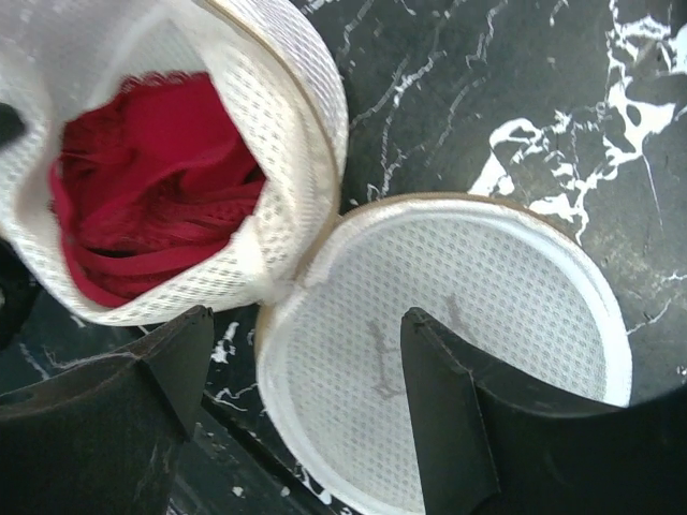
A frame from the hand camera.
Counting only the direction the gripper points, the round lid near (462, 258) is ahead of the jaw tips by 0.053m.
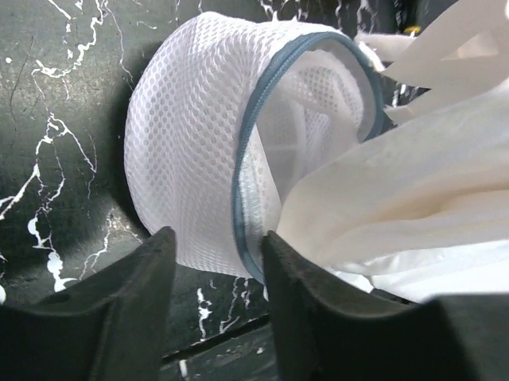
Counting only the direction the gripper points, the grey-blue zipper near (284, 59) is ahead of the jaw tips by 0.042m.
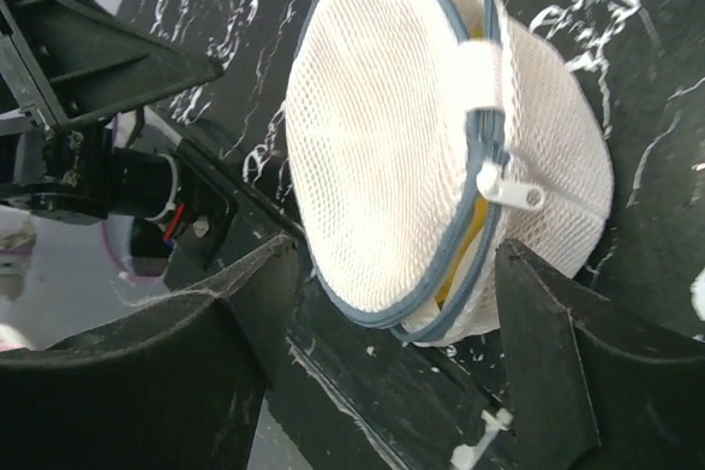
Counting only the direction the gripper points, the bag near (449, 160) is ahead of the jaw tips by 0.035m.
